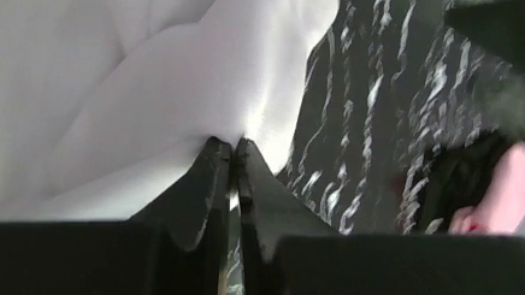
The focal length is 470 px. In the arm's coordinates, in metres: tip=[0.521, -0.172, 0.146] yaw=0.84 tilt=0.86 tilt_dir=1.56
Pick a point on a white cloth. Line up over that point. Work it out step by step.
White cloth: pixel (134, 34)
Where the gripper would land: (161, 100)
Gap right in the picture ≈ 0.012 m (as if seen from straight overhead; perspective puts the point's pixel left of the landing spot)
Gap up in the picture ≈ 0.016 m
Picture right, in the arm's axes = (cos(yaw), sin(yaw)) = (cos(0.84), sin(0.84)) = (0.667, 0.745)
Picture up, in the arm's axes = (-sin(yaw), cos(yaw)) = (-0.745, 0.667)
Move = gap right × picture right + gap up × picture up = 0.012 × (0.667, 0.745) + 0.016 × (-0.745, 0.667) = (-0.004, 0.020) m
Goal = tip + move = (0.521, -0.172) + (-0.004, 0.020) = (0.517, -0.152) m
Length of the move = √((-0.004)² + 0.020²) = 0.02040 m
Lined up before the move (within 0.02 m)? 0.02040 ≥ 0.02, so no
